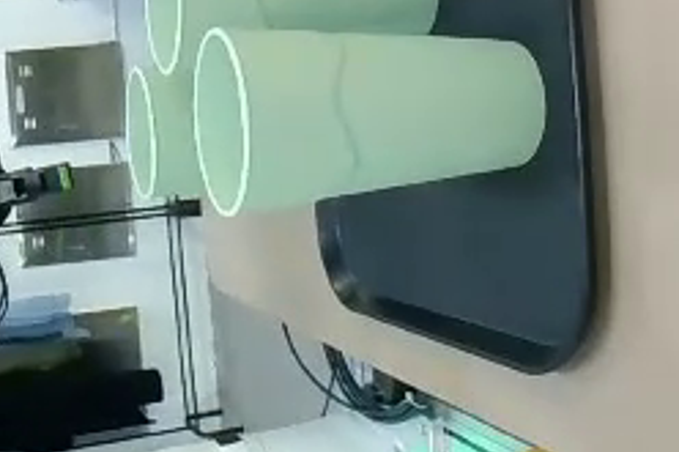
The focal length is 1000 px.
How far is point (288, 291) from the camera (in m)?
0.883
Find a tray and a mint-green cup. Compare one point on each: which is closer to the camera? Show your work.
Tray: at (475, 264), depth ~ 56.2 cm
Mint-green cup: at (310, 119), depth ~ 43.0 cm
Comparison: 43.0 < 56.2
Answer: mint-green cup
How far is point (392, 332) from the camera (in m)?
0.683
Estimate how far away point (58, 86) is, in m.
4.144
